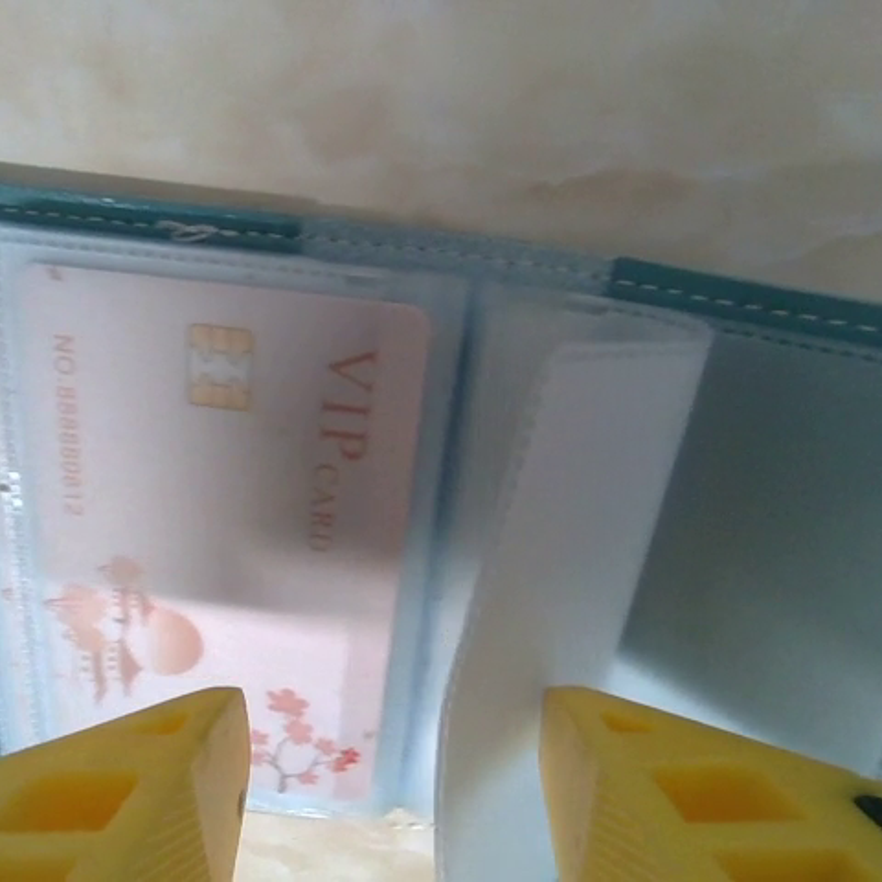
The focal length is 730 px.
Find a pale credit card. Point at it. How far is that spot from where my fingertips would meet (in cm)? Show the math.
Where the fingertips would meet: at (394, 722), depth ≈ 9.3 cm
Pale credit card: at (219, 432), depth ≈ 10.1 cm
Ahead = object depth − fingertip depth = 10.1 − 9.3 = 0.8 cm
Right of the fingertips ≈ -2.4 cm
Down from the fingertips ≈ -3.8 cm
Distance = √(ahead² + right² + down²) = √(0.8² + (-2.4)² + (-3.8)²) = 4.6 cm
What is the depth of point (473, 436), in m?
0.102
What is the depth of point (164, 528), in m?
0.107
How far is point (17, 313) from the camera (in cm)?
9.6
